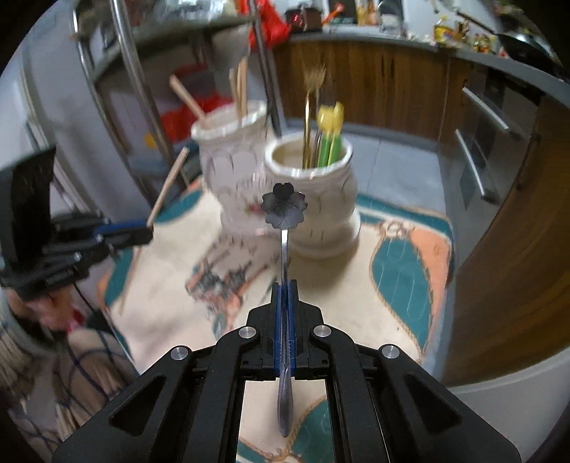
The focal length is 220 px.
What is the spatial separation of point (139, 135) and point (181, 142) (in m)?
0.305

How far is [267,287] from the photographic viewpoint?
0.239m

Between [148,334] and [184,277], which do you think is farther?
[184,277]

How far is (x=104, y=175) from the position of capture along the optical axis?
59.2 centimetres

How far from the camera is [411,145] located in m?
1.291

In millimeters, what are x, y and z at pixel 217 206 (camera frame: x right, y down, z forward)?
(-109, -47, 340)

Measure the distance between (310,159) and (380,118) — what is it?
1.432 m

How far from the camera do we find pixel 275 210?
0.413 feet

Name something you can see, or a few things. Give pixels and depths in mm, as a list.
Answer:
- shorter jar [314,199]: 182 mm
- flower-headed metal spoon [284,210]: 125 mm

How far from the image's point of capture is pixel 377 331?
18.5cm

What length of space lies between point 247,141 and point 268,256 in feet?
0.451

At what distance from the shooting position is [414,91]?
3.237 feet

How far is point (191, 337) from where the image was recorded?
0.682 feet

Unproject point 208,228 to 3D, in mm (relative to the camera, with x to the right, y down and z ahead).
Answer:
(-114, -10, 311)

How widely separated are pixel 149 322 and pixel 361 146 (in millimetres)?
1511

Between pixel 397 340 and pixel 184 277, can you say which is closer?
pixel 397 340

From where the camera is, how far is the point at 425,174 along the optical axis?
1094mm
